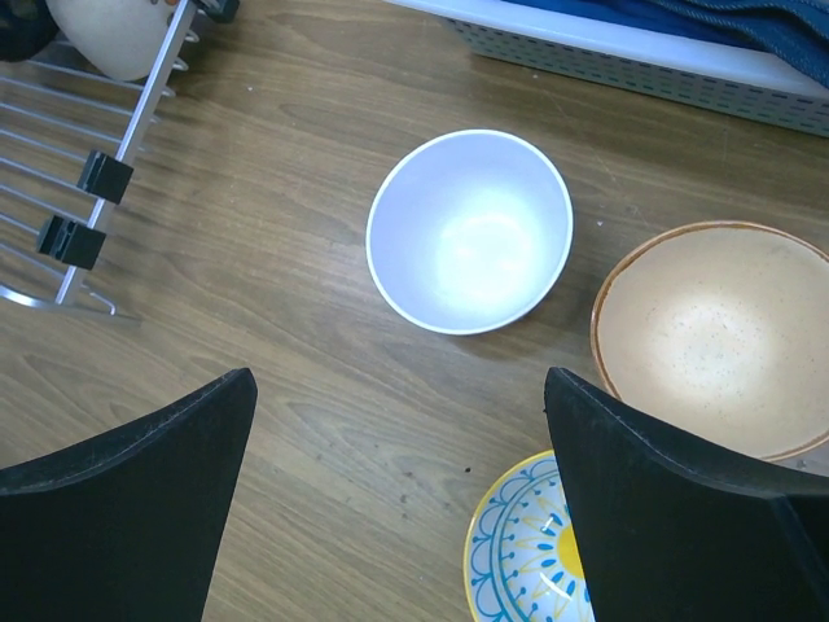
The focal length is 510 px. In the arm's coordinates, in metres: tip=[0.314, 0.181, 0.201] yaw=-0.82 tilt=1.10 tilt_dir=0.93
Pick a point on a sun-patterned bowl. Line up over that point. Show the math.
Sun-patterned bowl: at (522, 564)
Going straight down, the gripper lands at: (505, 399)
Offset right in the picture: about 0.008 m
Offset up in the picture: about -0.094 m
Picture right, in the arm's axes = (cos(yaw), sin(yaw)) = (cos(-0.82), sin(-0.82)) = (0.682, -0.731)
Picture up, in the arm's axes = (-sin(yaw), cos(yaw)) = (0.731, 0.682)
Move = offset right * picture right + offset up * picture up = 0.008 * (0.682, -0.731) + (-0.094) * (0.731, 0.682) = (-0.063, -0.070) m
Target = tip + move = (0.314, 0.181) + (-0.063, -0.070) = (0.251, 0.111) m
Length of the move = sqrt((-0.063)^2 + (-0.070)^2) = 0.094 m
Already lined up (within 0.02 m)? 0.094 >= 0.02, so no
